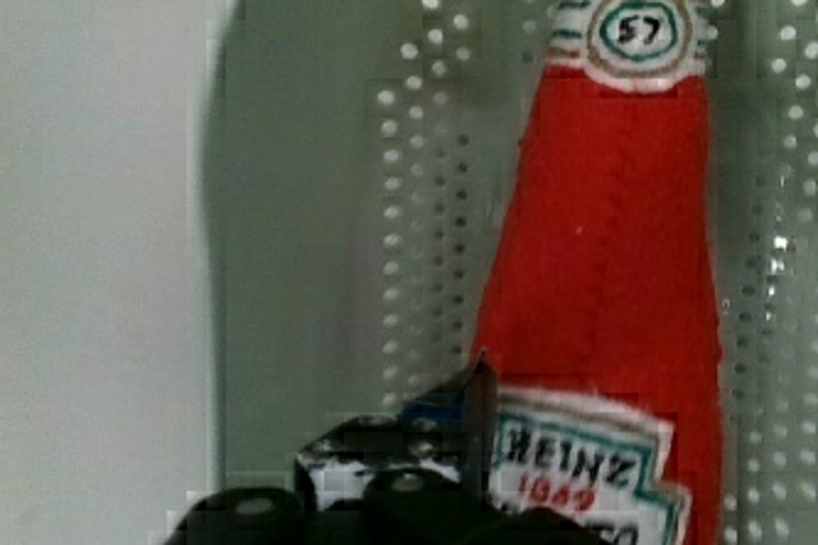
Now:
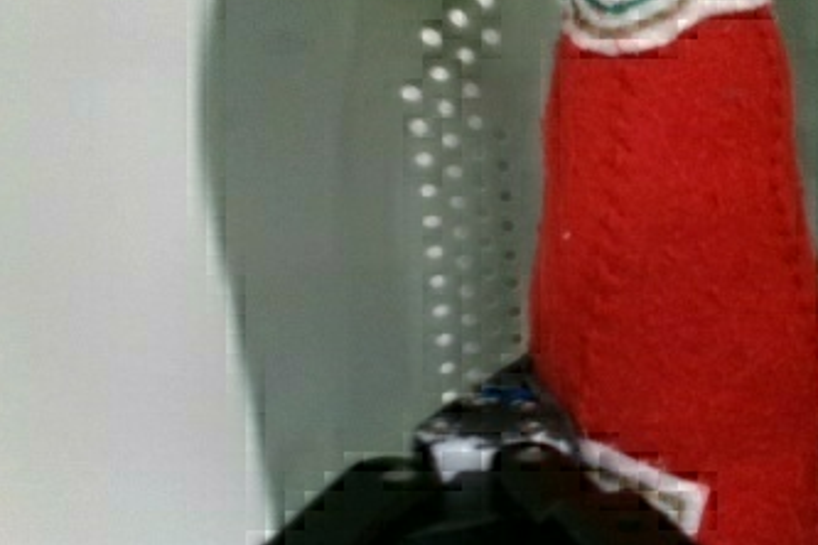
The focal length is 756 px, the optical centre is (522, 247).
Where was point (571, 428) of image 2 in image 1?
on the gripper
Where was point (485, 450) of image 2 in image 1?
moved
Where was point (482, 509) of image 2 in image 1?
on the gripper
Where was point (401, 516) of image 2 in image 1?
on the gripper
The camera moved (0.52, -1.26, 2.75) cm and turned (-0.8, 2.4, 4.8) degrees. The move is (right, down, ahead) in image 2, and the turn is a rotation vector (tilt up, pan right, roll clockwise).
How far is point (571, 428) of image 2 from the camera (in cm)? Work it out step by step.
Match in image 1: it moves with the camera, so can't triangulate
Depth ≈ 12.5 cm
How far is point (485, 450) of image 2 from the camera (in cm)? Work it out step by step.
Match in image 1: it moved, so can't triangulate
Depth ≈ 11.2 cm
